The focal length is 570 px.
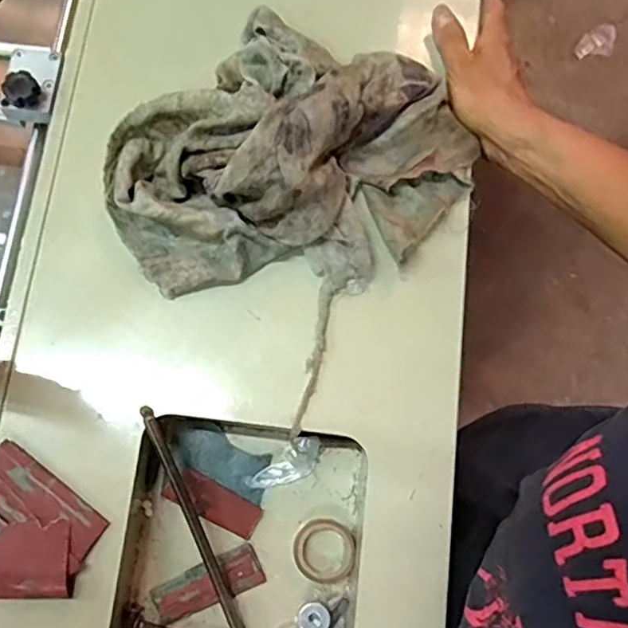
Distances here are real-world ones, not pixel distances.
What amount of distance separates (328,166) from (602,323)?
1.272 metres

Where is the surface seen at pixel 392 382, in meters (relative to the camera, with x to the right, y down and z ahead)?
(0.056, 0.050, 0.418)

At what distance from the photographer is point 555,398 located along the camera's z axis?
1438 mm

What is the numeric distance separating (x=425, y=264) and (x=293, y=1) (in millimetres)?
261

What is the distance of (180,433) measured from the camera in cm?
44.2

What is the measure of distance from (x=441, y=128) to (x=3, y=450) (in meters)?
0.400

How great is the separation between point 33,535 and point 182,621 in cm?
12.8

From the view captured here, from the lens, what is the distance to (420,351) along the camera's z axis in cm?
42.6

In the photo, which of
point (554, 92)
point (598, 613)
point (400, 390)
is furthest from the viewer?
point (554, 92)

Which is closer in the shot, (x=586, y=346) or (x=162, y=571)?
(x=162, y=571)

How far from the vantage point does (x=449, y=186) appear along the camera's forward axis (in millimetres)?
458

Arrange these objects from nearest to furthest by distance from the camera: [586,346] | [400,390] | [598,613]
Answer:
[598,613], [400,390], [586,346]

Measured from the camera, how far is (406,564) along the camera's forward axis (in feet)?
1.248

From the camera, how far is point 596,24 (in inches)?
67.47

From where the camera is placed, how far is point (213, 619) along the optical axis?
407mm

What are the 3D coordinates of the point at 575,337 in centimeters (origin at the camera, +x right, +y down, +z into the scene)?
(64.7, 6.2, 147.2)

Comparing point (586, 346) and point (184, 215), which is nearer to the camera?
point (184, 215)

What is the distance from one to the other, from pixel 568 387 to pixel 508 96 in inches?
45.65

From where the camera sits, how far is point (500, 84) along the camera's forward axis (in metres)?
0.446

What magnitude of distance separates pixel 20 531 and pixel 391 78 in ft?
1.365

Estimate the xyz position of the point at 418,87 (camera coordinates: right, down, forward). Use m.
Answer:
(0.078, -0.169, 0.452)

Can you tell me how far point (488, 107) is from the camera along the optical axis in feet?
1.478

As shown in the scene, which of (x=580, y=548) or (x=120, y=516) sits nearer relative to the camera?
(x=580, y=548)
